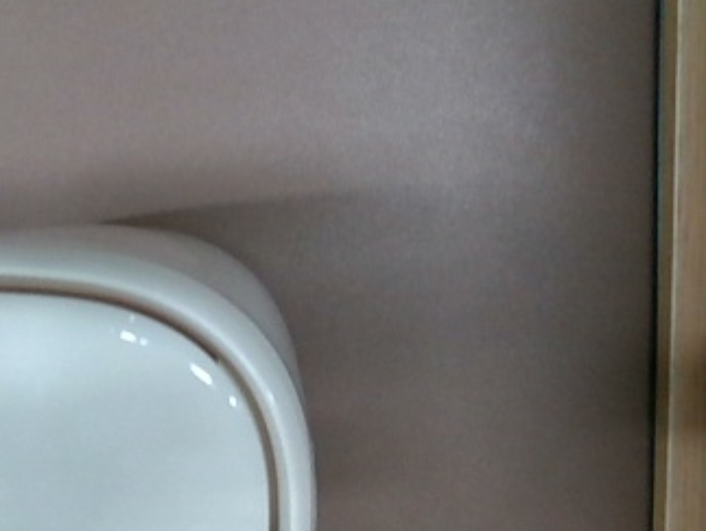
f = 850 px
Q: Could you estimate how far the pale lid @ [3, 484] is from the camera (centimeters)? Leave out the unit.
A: 17.4
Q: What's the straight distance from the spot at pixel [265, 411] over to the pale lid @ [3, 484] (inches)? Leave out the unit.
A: 2.3
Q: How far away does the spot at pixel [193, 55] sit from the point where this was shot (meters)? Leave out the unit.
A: 0.299
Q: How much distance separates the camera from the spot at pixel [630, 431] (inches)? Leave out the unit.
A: 12.8
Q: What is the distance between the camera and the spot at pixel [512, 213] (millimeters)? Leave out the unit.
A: 313
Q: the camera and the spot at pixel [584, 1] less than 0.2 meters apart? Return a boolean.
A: false
